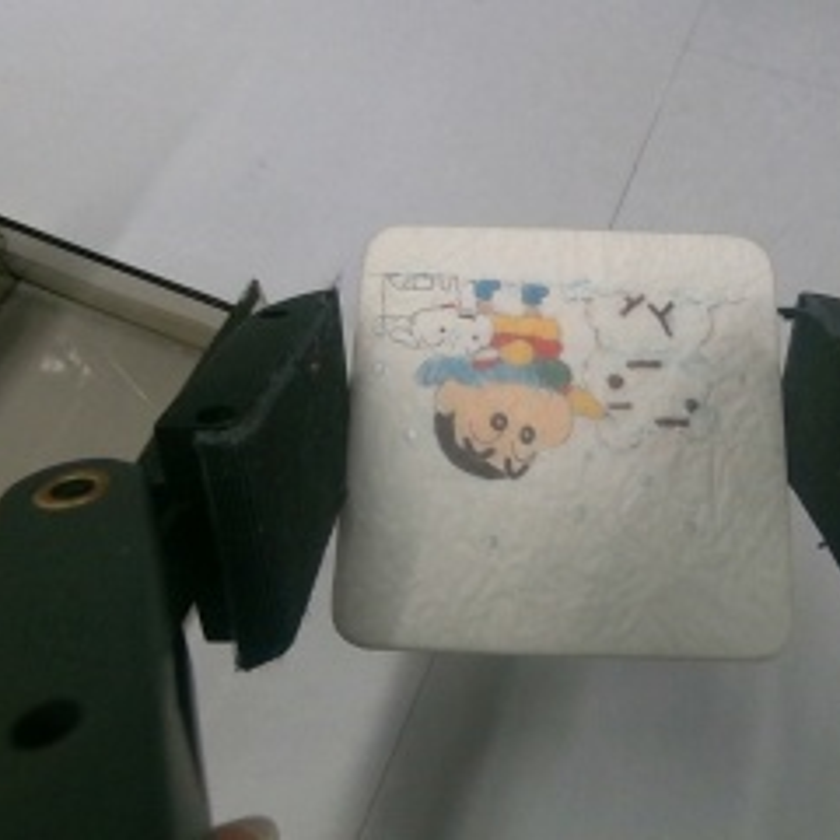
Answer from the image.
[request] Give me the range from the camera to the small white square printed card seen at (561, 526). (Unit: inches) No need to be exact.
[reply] 3 in.
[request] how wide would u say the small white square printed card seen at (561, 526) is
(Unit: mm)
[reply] 51 mm.
